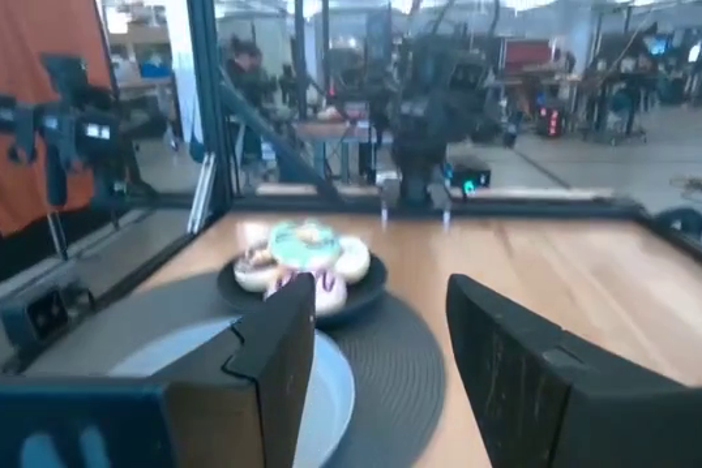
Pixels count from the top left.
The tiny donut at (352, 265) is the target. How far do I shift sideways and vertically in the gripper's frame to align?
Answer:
Go 0.005 m right and 0.153 m down.
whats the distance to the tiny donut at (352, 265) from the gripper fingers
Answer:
About 0.385 m straight-line.
